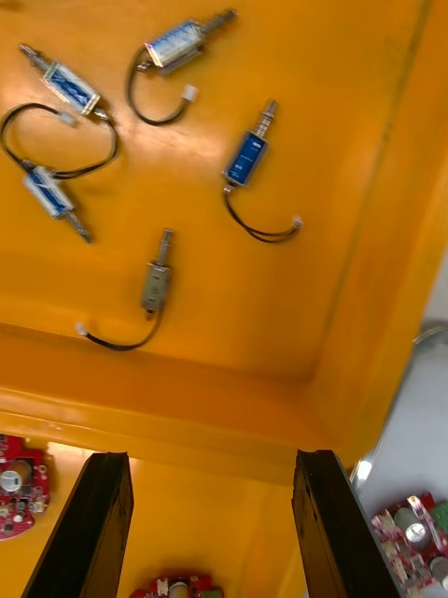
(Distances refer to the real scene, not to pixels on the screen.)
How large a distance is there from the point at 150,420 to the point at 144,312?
0.254 feet

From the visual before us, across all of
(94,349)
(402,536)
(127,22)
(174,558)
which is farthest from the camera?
(174,558)

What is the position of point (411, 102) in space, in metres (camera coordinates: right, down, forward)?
(0.111, -0.106, 0.205)

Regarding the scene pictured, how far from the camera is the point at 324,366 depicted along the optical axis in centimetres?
25.2

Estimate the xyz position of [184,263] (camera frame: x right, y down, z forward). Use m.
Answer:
(-0.020, -0.018, 0.244)

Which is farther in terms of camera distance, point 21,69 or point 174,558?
point 174,558

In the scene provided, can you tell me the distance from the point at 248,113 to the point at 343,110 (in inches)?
2.26

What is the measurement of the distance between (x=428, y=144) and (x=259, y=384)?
0.175 metres

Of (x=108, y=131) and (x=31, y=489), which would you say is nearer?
(x=108, y=131)

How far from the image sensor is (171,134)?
0.732 feet

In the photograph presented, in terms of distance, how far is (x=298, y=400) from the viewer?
0.811 ft

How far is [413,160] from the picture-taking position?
0.625 feet

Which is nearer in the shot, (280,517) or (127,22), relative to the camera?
(127,22)

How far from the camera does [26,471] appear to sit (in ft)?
0.884

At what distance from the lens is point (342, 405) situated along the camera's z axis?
0.215 m

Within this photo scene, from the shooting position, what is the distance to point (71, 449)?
0.280 metres

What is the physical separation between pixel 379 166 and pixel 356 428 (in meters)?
0.157

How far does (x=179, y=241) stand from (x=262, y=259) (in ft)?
0.183

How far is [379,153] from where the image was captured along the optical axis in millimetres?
225

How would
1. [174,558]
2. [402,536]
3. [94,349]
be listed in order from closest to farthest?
[94,349], [402,536], [174,558]

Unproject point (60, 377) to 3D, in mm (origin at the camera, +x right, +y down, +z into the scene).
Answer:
(-91, 52, 215)

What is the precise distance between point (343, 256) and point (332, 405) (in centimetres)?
9.6

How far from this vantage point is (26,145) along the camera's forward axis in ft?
0.738
